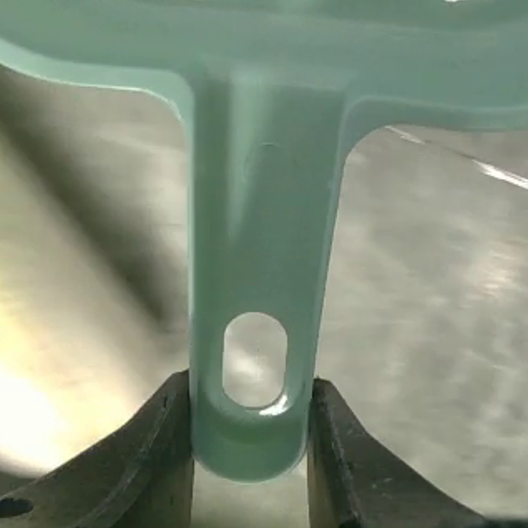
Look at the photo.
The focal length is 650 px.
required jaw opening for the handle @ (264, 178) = 24 mm
